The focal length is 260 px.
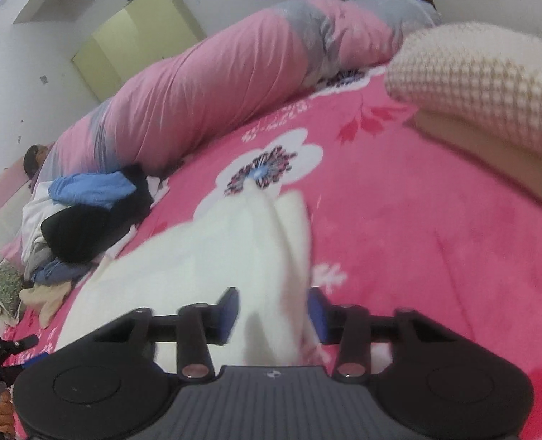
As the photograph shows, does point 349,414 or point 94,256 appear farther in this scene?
point 94,256

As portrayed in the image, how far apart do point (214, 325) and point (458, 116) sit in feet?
0.937

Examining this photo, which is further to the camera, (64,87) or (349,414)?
(64,87)

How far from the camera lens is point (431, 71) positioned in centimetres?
20.8

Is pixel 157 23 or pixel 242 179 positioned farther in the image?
pixel 157 23

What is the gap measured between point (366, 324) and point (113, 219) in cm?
66.1

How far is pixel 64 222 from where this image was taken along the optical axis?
54.4 cm

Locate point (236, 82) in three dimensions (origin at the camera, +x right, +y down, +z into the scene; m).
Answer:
(-0.084, -0.332, 0.579)

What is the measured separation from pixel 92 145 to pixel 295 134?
0.569m

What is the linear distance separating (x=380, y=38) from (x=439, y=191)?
603 millimetres

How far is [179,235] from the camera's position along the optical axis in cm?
36.7

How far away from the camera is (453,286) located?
15.0cm

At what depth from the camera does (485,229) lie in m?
0.165

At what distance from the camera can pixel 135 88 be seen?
1.888 ft

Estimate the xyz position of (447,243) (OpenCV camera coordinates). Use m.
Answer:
(0.140, 0.017, 0.178)

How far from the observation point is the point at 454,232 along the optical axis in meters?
0.181

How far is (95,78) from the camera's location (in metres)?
1.672

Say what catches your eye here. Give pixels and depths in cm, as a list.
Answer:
- long pink bolster [205,92]: 57.6 cm
